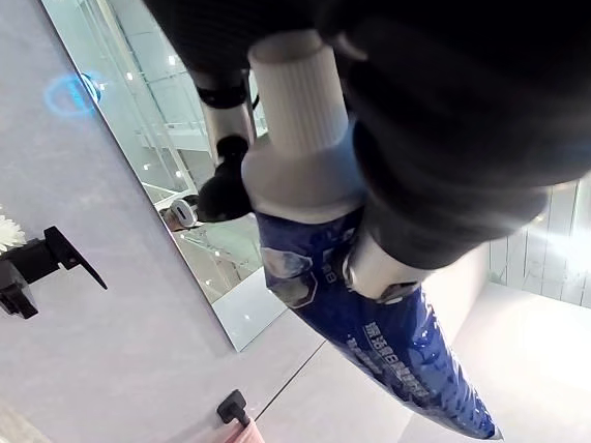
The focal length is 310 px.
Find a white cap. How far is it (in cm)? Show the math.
Location: (293, 64)
Opposite edges: (285, 33), (315, 150)
Apparent span = sqrt((315 - 285)^2 + (150 - 33)^2) = 121 px
Real span ≈ 3.0 cm
Depth = focal length * real span / apparent span = 310 * 3.0 / 121 = 7.7 cm
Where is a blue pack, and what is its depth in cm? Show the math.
Location: (394, 342)
Opposite edges: (343, 352), (422, 291)
Apparent span = sqrt((422 - 343)^2 + (352 - 291)^2) = 100 px
Real span ≈ 3.9 cm
Depth = focal length * real span / apparent span = 310 * 3.9 / 100 = 12.1 cm
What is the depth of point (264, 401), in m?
0.793
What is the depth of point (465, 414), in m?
0.153
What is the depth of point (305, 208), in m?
0.094
